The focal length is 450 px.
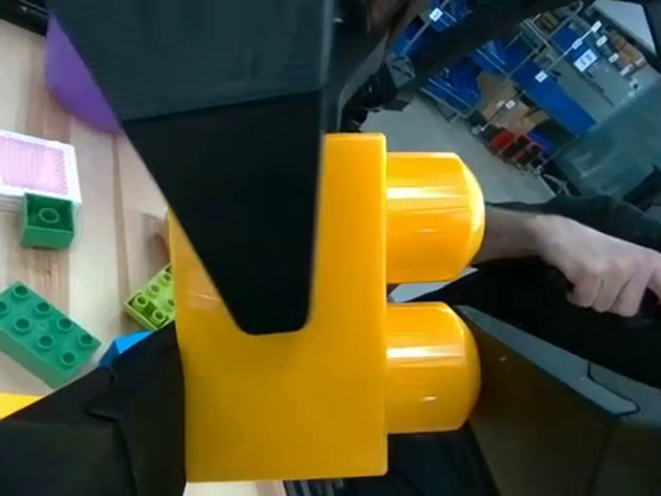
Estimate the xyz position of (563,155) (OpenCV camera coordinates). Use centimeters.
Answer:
(273.9, -108.8, 555.4)

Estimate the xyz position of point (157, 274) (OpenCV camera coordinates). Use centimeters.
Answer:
(-13.2, 2.0, 33.4)

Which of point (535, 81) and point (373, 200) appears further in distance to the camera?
point (535, 81)

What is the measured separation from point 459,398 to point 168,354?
0.056 m

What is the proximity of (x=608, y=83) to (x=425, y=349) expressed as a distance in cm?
604.9

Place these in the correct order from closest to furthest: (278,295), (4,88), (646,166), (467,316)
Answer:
(278,295) → (467,316) → (4,88) → (646,166)

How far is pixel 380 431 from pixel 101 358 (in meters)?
0.254

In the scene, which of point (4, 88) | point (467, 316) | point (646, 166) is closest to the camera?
point (467, 316)

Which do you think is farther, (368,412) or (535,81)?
(535,81)

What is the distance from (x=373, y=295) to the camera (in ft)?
0.282

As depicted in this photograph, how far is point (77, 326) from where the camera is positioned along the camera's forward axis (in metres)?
0.269

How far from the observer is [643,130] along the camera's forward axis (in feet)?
16.710

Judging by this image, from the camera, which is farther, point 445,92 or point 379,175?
point 445,92

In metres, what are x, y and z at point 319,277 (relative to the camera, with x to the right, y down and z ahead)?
(-0.002, 0.005, 0.084)

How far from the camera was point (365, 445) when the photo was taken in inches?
3.45

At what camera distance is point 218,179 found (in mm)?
61

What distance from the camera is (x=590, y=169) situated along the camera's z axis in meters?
5.361

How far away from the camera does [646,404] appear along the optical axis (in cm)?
6.4

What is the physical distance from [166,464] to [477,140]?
18.935ft

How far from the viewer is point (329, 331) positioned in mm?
85

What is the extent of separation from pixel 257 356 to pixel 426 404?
3.5 cm

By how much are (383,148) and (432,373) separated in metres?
0.044

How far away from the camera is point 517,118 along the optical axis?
537.8cm
